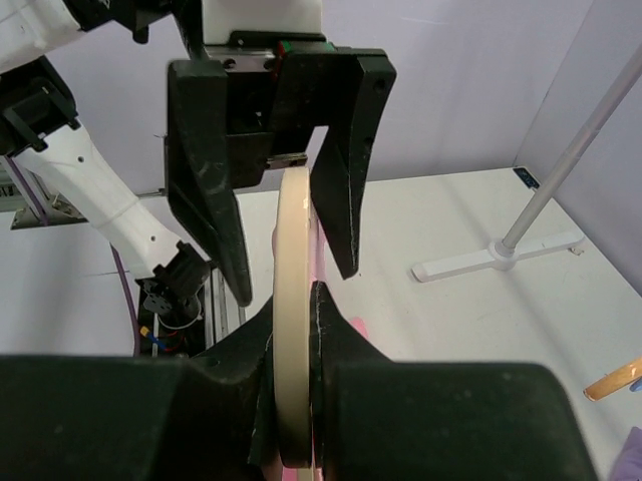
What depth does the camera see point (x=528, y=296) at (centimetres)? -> 68.9
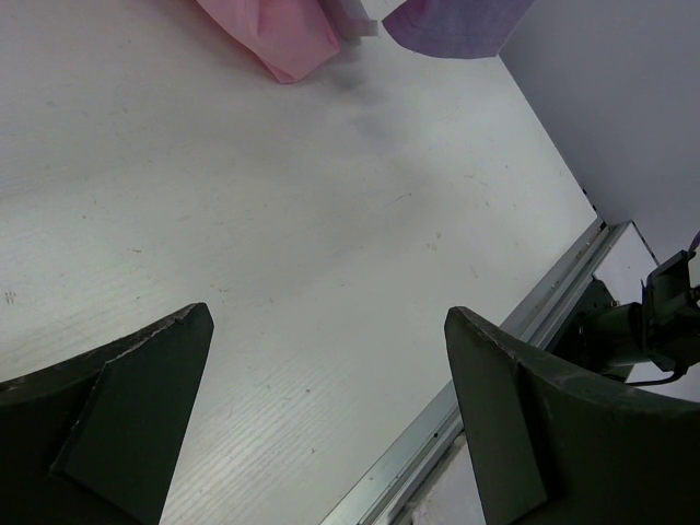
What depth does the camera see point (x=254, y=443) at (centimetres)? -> 25.7
